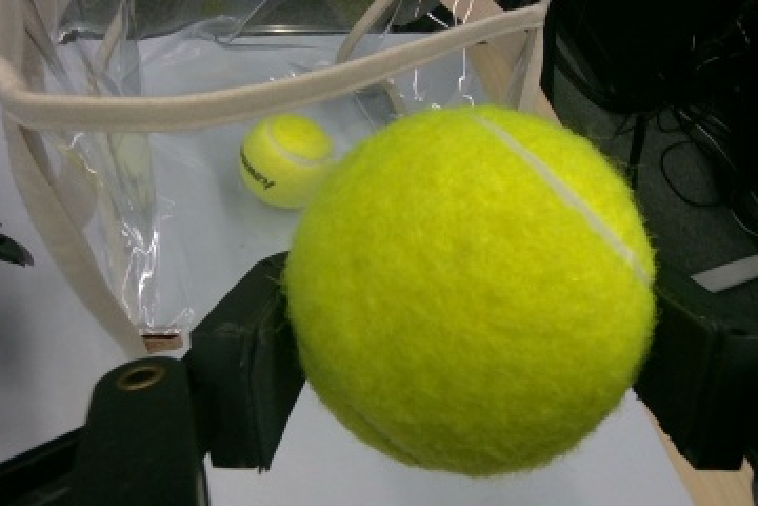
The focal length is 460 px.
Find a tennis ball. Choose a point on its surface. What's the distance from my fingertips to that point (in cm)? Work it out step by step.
Where the fingertips would meet: at (456, 279), depth: about 11.2 cm
Tennis ball: at (468, 268), depth: about 6.3 cm
Ahead = object depth - fingertip depth = 6.3 - 11.2 = -4.9 cm
Right of the fingertips: about -0.2 cm
Down from the fingertips: about -0.4 cm
Total distance = sqrt(ahead^2 + right^2 + down^2) = sqrt((-4.9)^2 + (-0.2)^2 + (-0.4)^2) = 4.9 cm
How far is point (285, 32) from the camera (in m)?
0.389
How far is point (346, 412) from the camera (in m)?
0.075
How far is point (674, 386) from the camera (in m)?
0.078
